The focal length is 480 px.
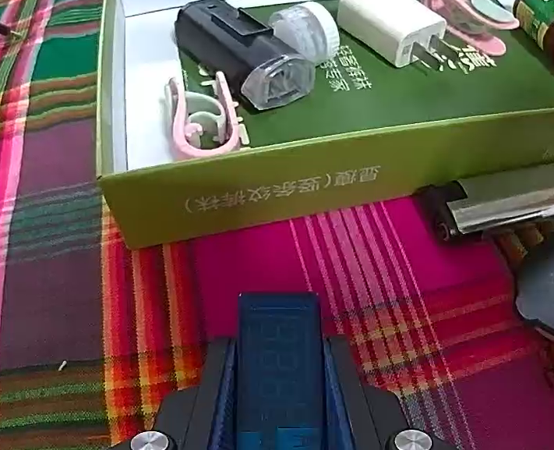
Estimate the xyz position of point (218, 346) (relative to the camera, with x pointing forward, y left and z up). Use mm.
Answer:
(111, 14, -29)

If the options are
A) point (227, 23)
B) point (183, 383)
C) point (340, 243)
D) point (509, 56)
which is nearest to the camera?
point (183, 383)

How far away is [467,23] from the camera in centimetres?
20.6

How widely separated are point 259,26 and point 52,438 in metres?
0.162

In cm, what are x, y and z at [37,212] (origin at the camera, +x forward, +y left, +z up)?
(15.7, 8.6, 0.5)

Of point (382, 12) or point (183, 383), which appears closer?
point (183, 383)

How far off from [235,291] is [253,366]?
0.109 ft

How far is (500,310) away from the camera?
0.135 metres

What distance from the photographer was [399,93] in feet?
0.617

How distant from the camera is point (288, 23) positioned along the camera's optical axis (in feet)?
0.581

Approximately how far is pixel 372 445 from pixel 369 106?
0.138 metres

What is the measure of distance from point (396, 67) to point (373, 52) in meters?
0.015

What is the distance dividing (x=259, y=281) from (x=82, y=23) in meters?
0.181

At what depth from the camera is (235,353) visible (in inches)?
4.43

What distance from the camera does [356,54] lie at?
20.3cm

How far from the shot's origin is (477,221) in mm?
143

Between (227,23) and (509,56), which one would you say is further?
(509,56)

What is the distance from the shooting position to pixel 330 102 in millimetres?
184

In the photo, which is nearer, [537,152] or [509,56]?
[537,152]

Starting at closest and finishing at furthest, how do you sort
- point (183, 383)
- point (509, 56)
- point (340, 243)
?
point (183, 383) → point (340, 243) → point (509, 56)

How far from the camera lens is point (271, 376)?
0.109 meters

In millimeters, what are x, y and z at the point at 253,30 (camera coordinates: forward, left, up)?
(177, 9, 76)
